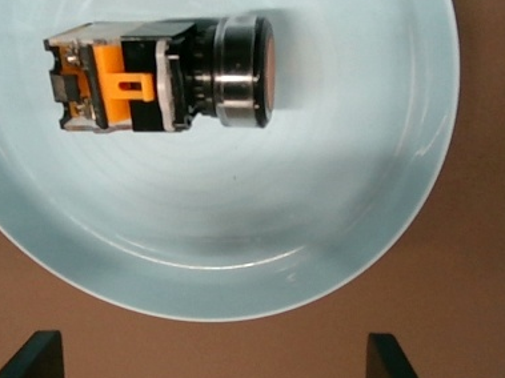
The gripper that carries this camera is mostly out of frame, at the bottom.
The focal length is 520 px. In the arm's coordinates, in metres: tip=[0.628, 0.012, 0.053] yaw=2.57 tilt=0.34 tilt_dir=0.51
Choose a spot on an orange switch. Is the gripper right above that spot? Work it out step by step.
Orange switch: pixel (167, 80)
Spot straight below the gripper: (241, 271)
Error right in the picture ~ -0.014 m
Error up in the picture ~ 0.087 m
Picture right, in the arm's axes = (cos(yaw), sin(yaw)) = (cos(2.57), sin(2.57)) = (-0.841, 0.541)
Picture up, in the arm's axes = (-sin(yaw), cos(yaw)) = (-0.541, -0.841)
Move = error right * picture right + error up * picture up = -0.014 * (-0.841, 0.541) + 0.087 * (-0.541, -0.841) = (-0.035, -0.081) m
New position = tip + move = (0.628, 0.012) + (-0.035, -0.081) = (0.593, -0.069) m
Length of the move = sqrt((-0.035)**2 + (-0.081)**2) = 0.088 m
Lined up (within 0.02 m)? 0.088 >= 0.02, so no
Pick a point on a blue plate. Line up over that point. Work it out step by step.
Blue plate: pixel (349, 201)
Spot straight below the gripper: (241, 271)
Error right in the picture ~ 0.041 m
Error up in the picture ~ 0.034 m
Picture right, in the arm's axes = (cos(yaw), sin(yaw)) = (cos(2.57), sin(2.57)) = (-0.841, 0.541)
Picture up, in the arm's axes = (-sin(yaw), cos(yaw)) = (-0.541, -0.841)
Move = error right * picture right + error up * picture up = 0.041 * (-0.841, 0.541) + 0.034 * (-0.541, -0.841) = (-0.053, -0.006) m
New position = tip + move = (0.628, 0.012) + (-0.053, -0.006) = (0.575, 0.006) m
Length of the move = sqrt((-0.053)**2 + (-0.006)**2) = 0.053 m
Lined up before moving (within 0.02 m)? 0.053 >= 0.02, so no
